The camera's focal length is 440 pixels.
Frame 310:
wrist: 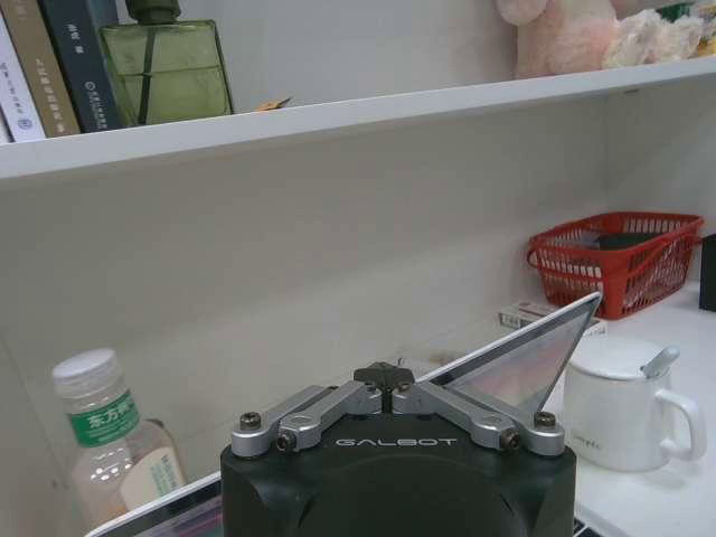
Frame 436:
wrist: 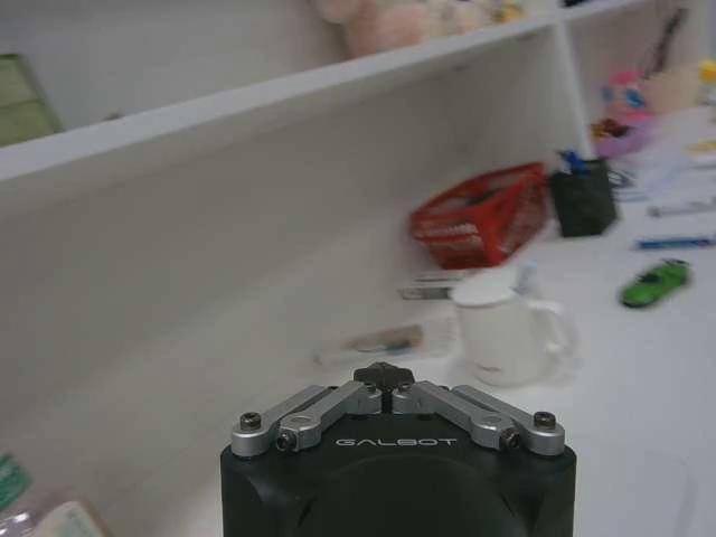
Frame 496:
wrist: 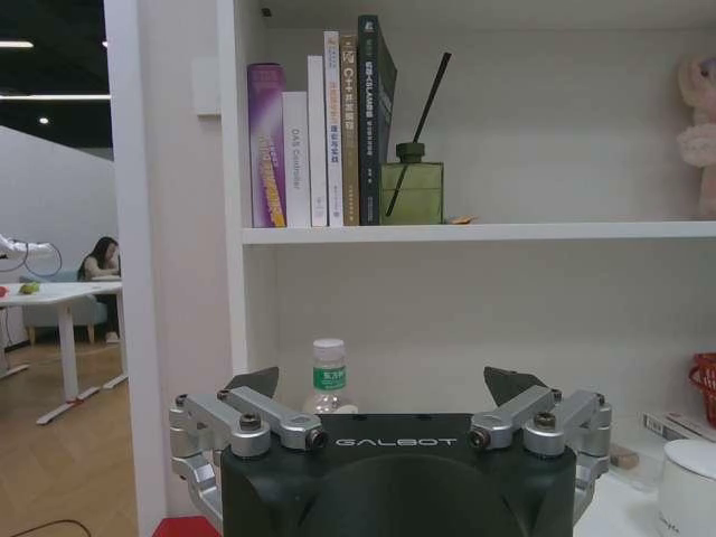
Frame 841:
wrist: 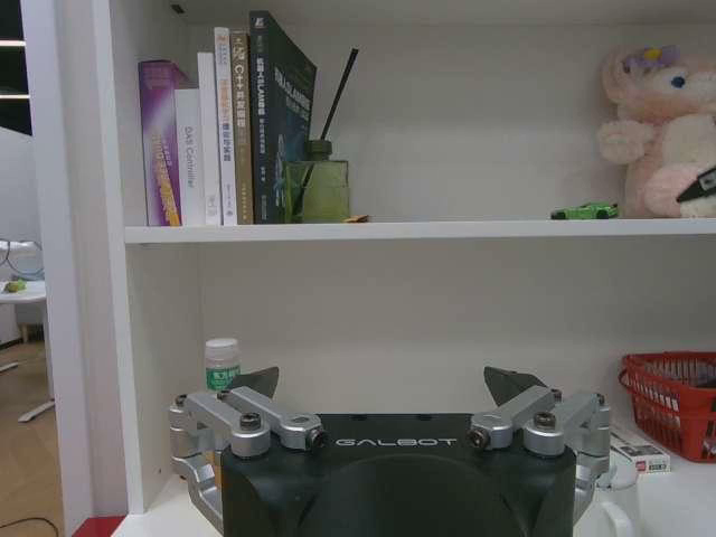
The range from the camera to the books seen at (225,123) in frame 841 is 53.1 cm.
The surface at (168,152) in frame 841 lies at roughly 54.0 cm from the camera.
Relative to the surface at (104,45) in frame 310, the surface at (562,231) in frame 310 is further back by 44.9 cm.
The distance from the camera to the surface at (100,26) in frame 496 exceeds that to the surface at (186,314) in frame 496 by 390.5 cm.
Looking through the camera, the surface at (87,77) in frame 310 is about 28.6 cm away.
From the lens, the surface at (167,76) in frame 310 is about 36.1 cm away.
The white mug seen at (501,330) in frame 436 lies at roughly 40.9 cm from the camera.
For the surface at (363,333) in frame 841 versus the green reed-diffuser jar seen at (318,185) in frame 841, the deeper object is the surface at (363,333) in frame 841.
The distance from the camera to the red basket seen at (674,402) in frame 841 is 62.4 cm.
